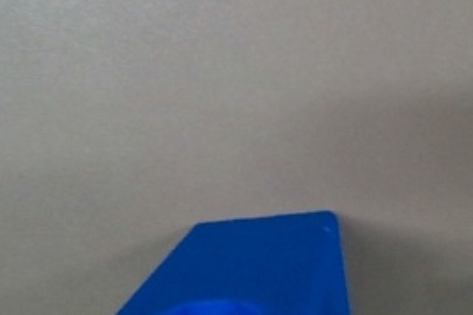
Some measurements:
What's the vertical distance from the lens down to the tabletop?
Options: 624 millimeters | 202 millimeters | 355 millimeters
202 millimeters
